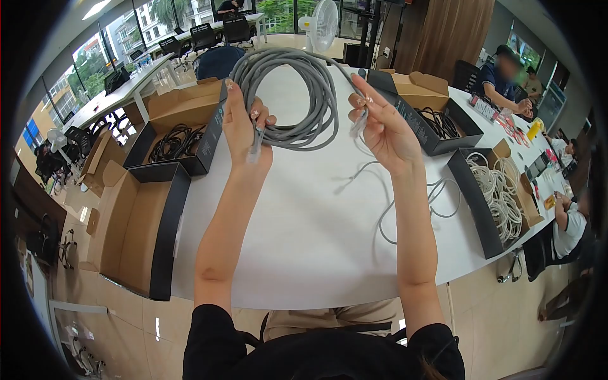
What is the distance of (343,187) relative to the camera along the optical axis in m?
0.46

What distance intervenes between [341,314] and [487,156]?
0.71m

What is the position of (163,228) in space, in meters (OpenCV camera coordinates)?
(-0.322, 0.089, 0.340)

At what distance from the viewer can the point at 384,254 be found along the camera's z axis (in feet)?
1.24

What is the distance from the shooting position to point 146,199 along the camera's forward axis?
1.400 ft

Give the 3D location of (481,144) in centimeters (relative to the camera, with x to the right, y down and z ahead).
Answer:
(76.9, -19.8, 57.9)

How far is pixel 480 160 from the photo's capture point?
1.612ft

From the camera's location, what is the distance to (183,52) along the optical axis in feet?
8.72

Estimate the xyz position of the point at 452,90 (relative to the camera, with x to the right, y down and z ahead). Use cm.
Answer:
(87.5, -59.7, 81.3)

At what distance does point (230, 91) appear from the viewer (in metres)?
0.18

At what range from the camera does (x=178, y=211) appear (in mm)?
398

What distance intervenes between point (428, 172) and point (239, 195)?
50.9cm

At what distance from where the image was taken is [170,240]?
35.8cm

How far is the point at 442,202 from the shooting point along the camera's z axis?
0.44 meters

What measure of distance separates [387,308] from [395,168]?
42.6cm

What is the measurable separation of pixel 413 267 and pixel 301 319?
13.34 inches
